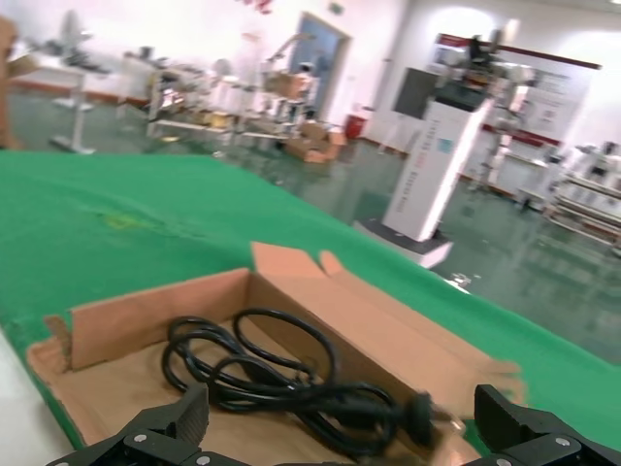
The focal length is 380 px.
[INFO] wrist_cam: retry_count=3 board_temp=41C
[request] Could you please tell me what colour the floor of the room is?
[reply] The floor is a shiny, dark greyish green.
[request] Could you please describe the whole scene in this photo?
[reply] An open cardboard box holding a coiled black cable sits on a table with a green cover, with black gripper fingers at the bottom edge of the view. Behind the table is a blurry, bright workshop or lab with a shiny green floor, cluttered workbenches and a tall white machine. The camera appears tilted, so the room looks slanted.
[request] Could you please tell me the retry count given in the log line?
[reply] The retry count in the log line is 3.
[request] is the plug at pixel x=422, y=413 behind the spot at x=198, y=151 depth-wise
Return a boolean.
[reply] False
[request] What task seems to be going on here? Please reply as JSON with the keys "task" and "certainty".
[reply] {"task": "picking up or placing a coiled black cable in an open cardboard box", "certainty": "moderate"}
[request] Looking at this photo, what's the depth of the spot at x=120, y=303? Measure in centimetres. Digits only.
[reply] 29.5
